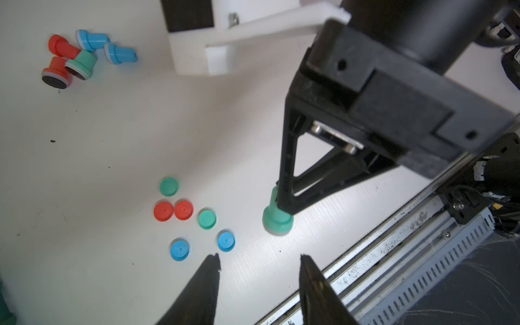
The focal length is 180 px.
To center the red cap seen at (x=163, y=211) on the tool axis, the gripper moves 0.14 meters left and 0.09 meters down.
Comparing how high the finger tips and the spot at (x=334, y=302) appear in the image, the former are higher.
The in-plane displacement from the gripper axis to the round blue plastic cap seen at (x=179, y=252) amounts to 0.12 meters left and 0.14 meters down.
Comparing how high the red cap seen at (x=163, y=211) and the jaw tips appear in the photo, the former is higher.
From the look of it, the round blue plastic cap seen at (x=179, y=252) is 0.27 meters from the camera.
